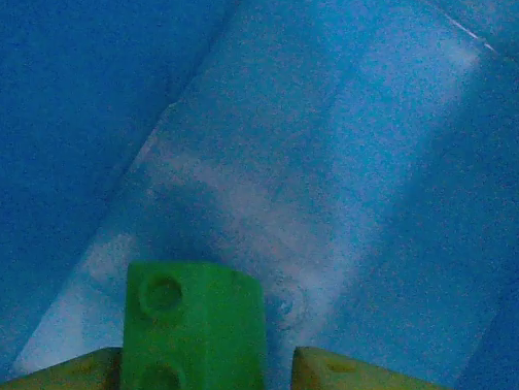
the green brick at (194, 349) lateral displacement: 0.003 m to the left
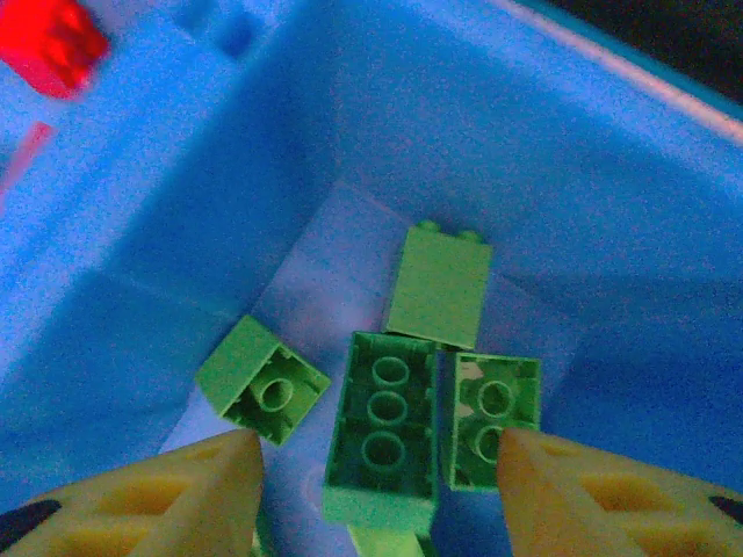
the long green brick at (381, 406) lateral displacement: 0.001 m to the right
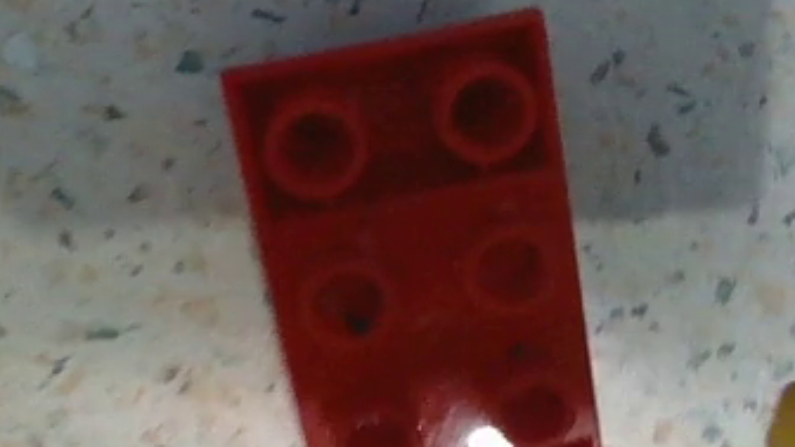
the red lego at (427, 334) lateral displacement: 0.006 m to the right
